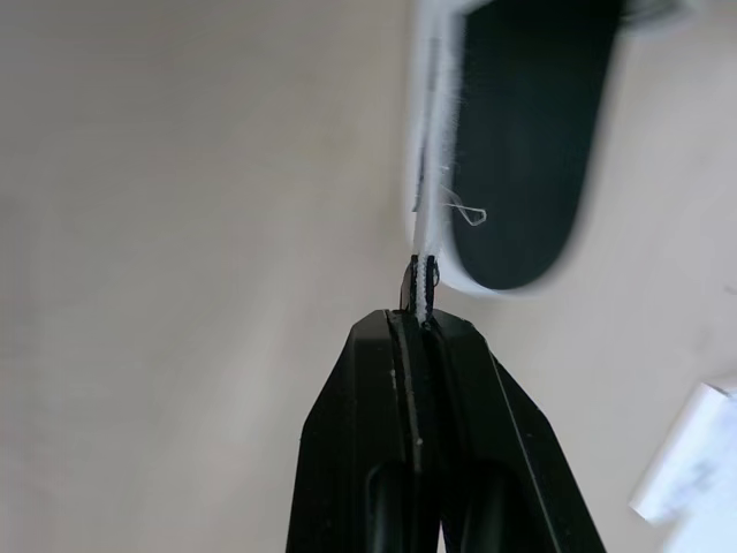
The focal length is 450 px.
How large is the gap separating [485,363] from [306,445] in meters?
0.029

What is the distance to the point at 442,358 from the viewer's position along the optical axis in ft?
0.230

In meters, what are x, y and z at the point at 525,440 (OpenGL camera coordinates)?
(0.021, -0.022, -0.061)

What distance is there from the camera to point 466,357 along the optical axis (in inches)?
2.75

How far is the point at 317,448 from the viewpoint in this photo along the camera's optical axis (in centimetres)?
6.1

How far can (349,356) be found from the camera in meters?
0.072

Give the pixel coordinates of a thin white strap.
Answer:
[425, 232]

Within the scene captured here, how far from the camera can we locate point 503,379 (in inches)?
2.73

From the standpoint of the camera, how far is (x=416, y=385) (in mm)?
68

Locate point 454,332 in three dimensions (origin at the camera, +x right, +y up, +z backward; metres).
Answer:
(0.014, -0.009, -0.076)

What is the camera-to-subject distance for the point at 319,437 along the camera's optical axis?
6.2 centimetres

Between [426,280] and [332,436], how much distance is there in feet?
0.140

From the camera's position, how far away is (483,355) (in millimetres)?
71
